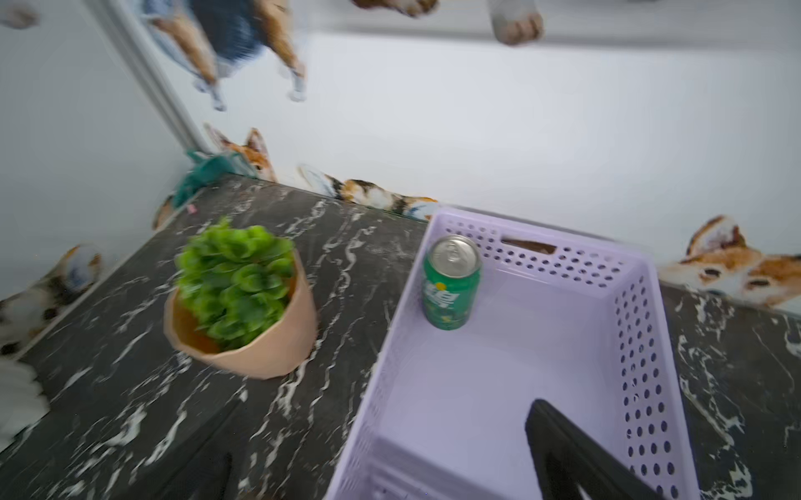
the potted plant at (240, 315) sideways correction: left: 0.15 m
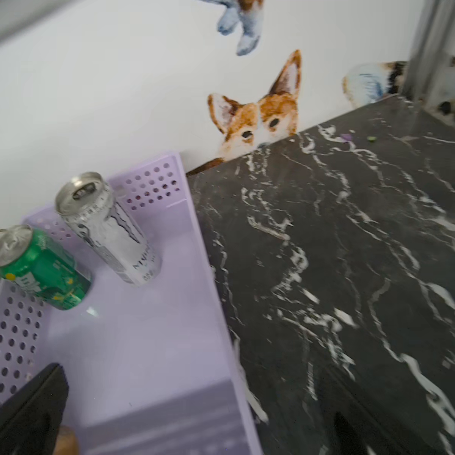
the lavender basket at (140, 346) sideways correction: left: 0.06 m
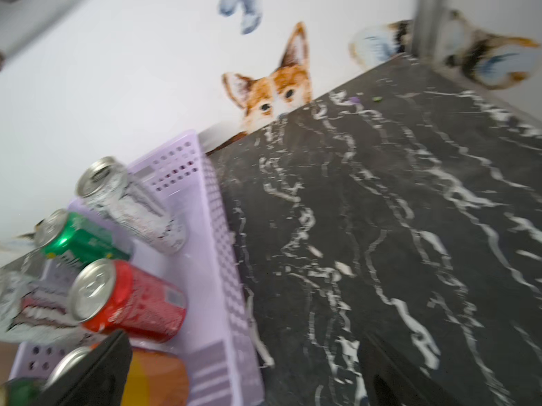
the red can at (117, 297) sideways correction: left: 0.12 m
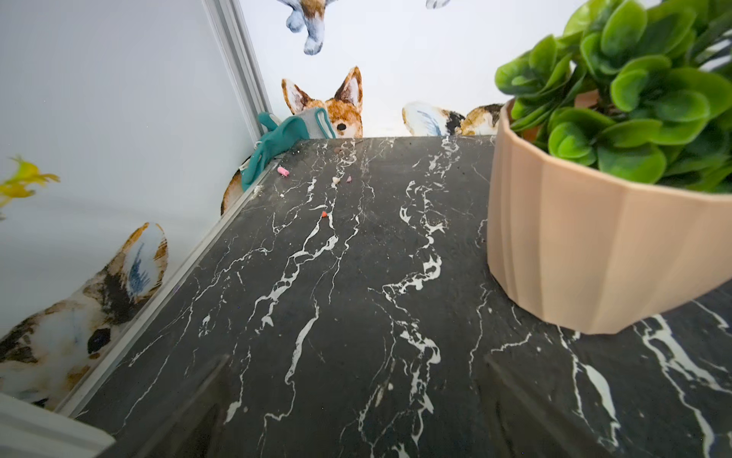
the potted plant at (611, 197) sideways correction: right: 0.11 m
